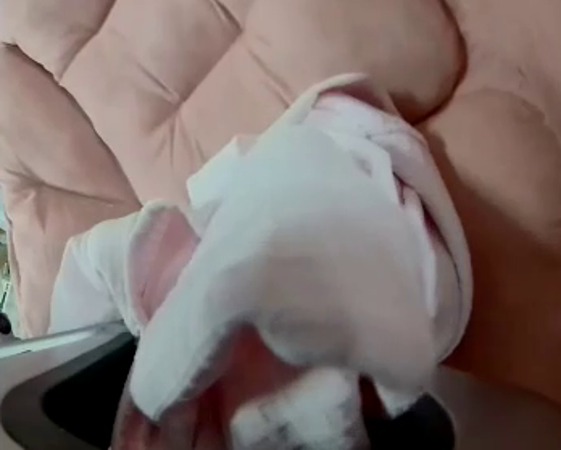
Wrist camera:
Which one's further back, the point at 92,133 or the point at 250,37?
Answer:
point at 92,133
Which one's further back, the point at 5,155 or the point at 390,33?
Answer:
point at 5,155
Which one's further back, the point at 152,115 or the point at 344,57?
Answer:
point at 152,115
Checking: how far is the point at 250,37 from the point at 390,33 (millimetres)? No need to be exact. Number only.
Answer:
102
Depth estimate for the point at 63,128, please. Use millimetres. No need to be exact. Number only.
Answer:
223
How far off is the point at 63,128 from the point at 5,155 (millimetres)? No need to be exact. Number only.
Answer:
100
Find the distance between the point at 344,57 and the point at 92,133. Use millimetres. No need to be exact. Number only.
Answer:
306
